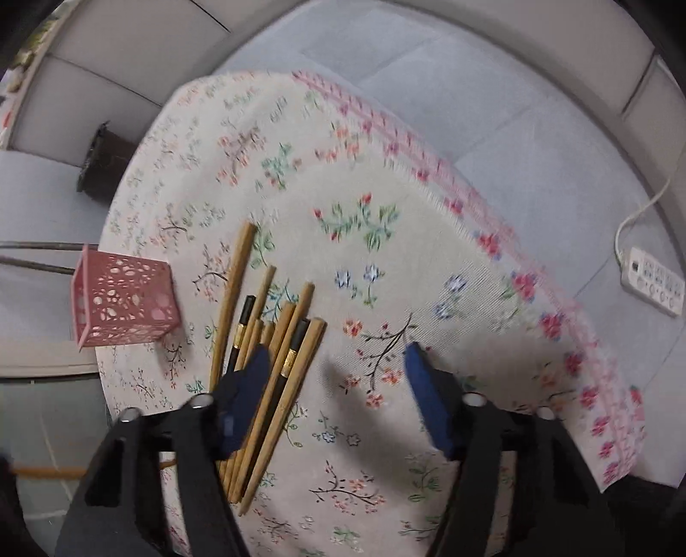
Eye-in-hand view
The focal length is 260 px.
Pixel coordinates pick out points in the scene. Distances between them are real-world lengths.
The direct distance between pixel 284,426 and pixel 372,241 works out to 141 mm.
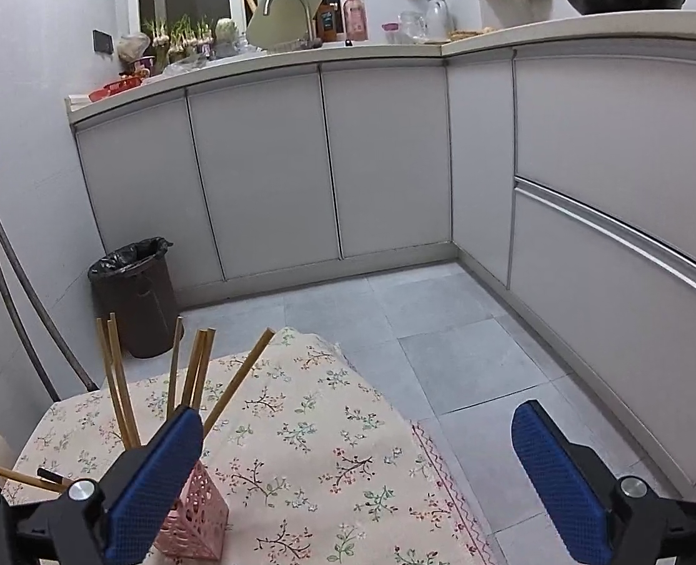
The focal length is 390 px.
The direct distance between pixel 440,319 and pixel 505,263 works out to 248 mm.
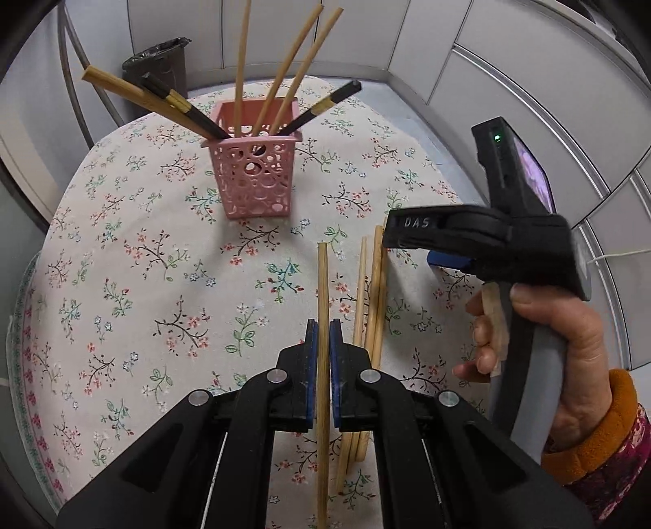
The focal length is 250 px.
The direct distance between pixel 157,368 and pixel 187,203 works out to 176 mm.
